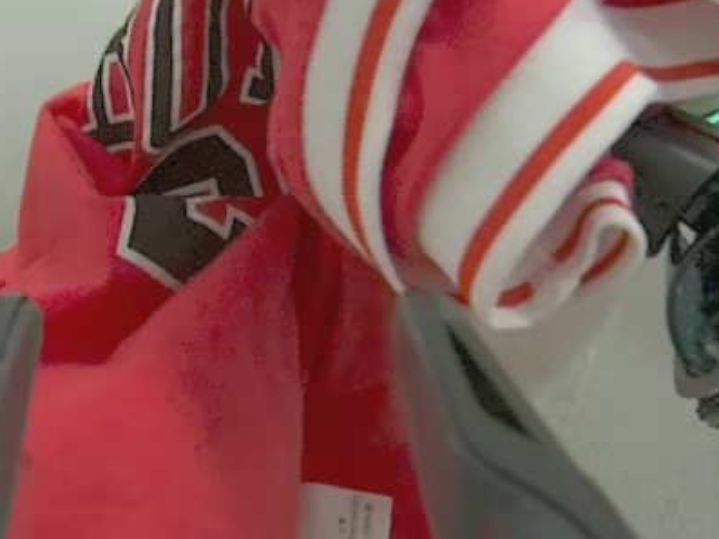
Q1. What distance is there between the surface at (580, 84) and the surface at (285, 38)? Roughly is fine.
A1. About 53 mm, straight-line.

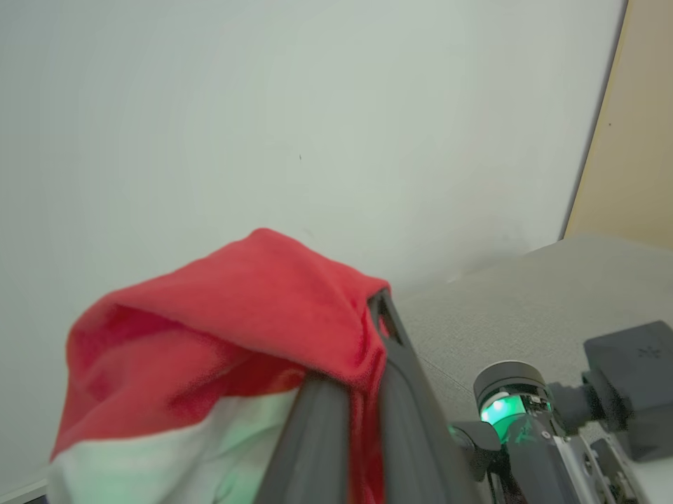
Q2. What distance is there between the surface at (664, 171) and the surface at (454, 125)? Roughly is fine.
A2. About 922 mm, straight-line.

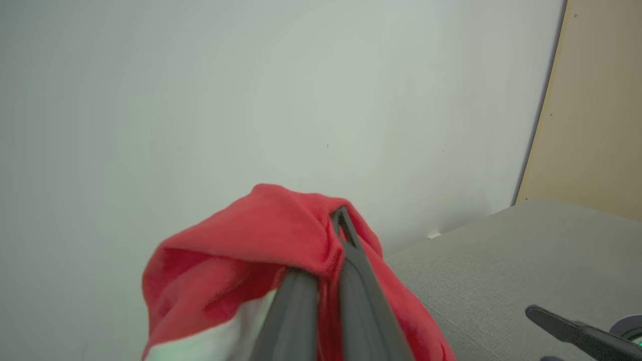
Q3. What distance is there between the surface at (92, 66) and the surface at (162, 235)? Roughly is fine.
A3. About 338 mm, straight-line.

